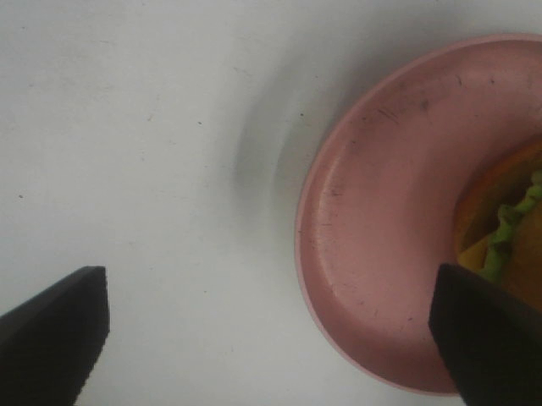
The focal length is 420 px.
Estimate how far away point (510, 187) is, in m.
0.22
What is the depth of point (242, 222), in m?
0.24
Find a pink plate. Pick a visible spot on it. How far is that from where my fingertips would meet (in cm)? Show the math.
Where the fingertips would meet: pixel (271, 297), depth ≈ 12.0 cm
Pink plate: pixel (392, 169), depth ≈ 24.2 cm
Ahead = object depth - fingertip depth = 24.2 - 12.0 = 12.2 cm
Right of the fingertips ≈ 6.9 cm
Down from the fingertips ≈ -4.2 cm
Distance = √(ahead² + right² + down²) = √(12.2² + 6.9² + (-4.2)²) = 14.6 cm
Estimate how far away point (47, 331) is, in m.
0.09
